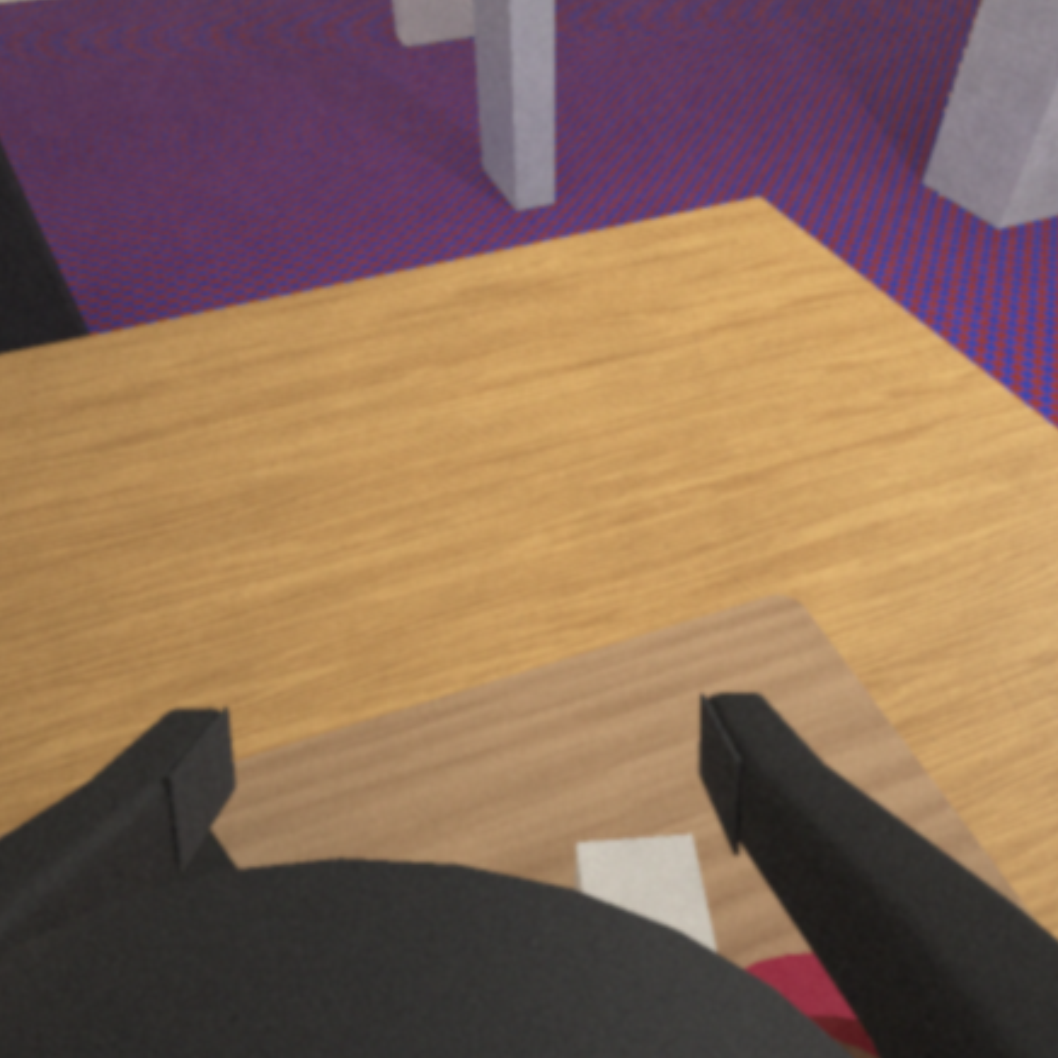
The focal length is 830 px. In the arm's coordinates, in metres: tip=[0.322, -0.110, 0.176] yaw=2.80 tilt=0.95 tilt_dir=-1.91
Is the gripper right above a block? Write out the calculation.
Block: at (650, 880)
Going straight down, the gripper lands at: (507, 1022)
Error right in the image ≈ 0.045 m
Error up in the image ≈ 0.028 m
Image right, in the arm's axes = (cos(yaw), sin(yaw)) = (cos(2.80), sin(2.80)) = (-0.942, 0.335)
Image up, in the arm's axes = (-sin(yaw), cos(yaw)) = (-0.335, -0.942)
Move = error right × image right + error up × image up = 0.045 × (-0.942, 0.335) + 0.028 × (-0.335, -0.942) = (-0.052, -0.011) m
Target = tip + move = (0.322, -0.110) + (-0.052, -0.011) = (0.270, -0.121) m
Distance to move = √((-0.052)² + (-0.011)²) = 0.053 m
Lined up (within 0.02 m)? 0.053 ≥ 0.02, so no
